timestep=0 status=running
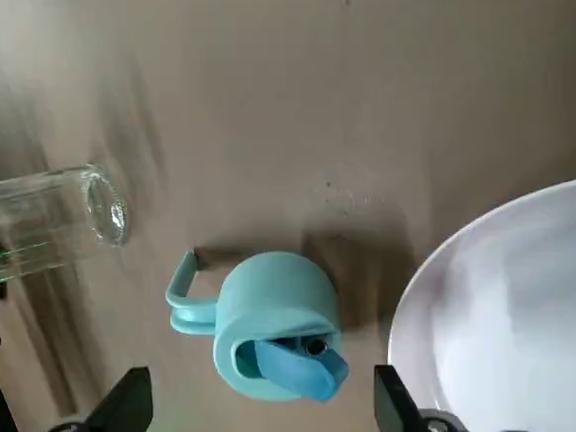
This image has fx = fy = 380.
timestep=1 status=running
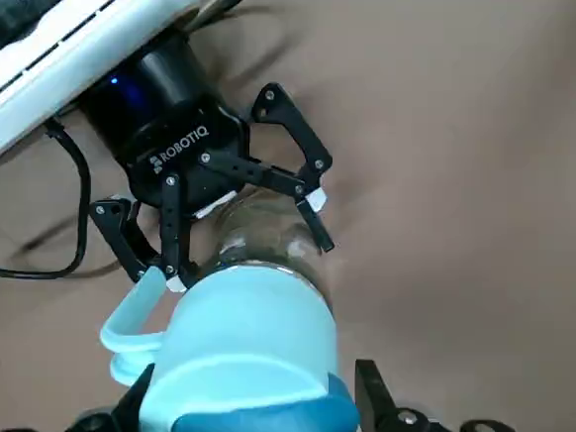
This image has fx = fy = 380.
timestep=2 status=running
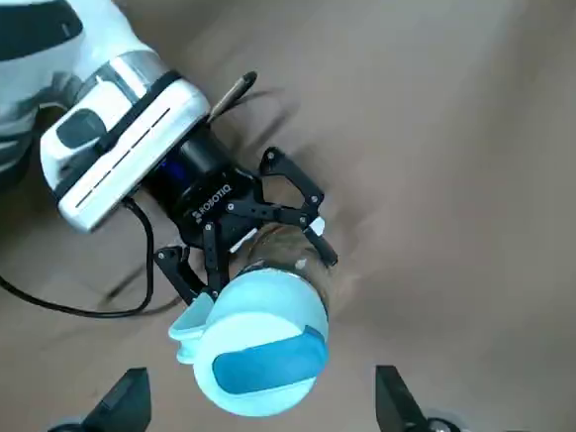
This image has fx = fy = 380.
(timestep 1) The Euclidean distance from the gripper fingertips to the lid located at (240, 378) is fifty-three millimetres.
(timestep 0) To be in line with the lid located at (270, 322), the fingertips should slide two millimetres to the right.
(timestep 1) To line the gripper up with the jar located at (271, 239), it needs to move one millimetre to the right.
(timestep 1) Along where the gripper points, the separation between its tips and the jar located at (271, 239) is forty-six millimetres.
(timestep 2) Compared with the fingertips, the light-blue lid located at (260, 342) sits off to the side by three millimetres to the left.
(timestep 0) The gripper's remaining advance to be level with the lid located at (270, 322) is eleven millimetres.
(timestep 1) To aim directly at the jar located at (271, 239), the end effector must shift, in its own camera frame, up.
